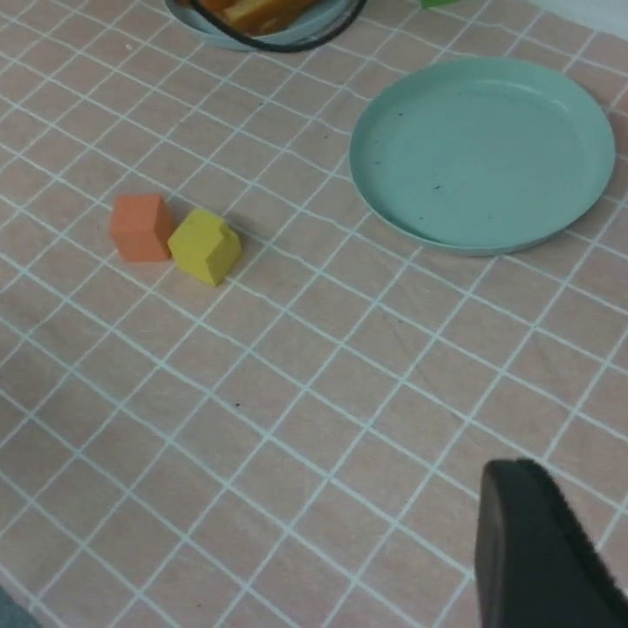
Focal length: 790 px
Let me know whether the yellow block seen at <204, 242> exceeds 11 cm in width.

Nope

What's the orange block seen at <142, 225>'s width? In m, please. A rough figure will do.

Maybe 0.05 m.

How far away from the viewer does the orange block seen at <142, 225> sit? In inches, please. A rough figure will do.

Estimated at 22 in.

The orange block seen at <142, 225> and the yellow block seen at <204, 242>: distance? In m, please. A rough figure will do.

approx 0.05 m

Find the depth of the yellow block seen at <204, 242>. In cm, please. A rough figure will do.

Its depth is about 55 cm.

